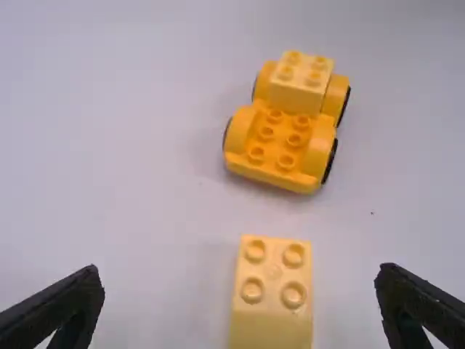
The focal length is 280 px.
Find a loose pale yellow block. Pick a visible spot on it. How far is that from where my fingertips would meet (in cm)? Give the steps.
Where the fingertips would meet: pixel (240, 280), depth: about 9.5 cm
Loose pale yellow block: pixel (272, 320), depth: about 10.7 cm
Ahead = object depth - fingertip depth = 10.7 - 9.5 = 1.2 cm
Right of the fingertips: about 1.3 cm
Down from the fingertips: about 2.0 cm
Distance = sqrt(ahead^2 + right^2 + down^2) = sqrt(1.2^2 + 1.3^2 + 2.0^2) = 2.7 cm
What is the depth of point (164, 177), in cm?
17.1
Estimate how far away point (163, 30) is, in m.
0.269
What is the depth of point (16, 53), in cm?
25.2
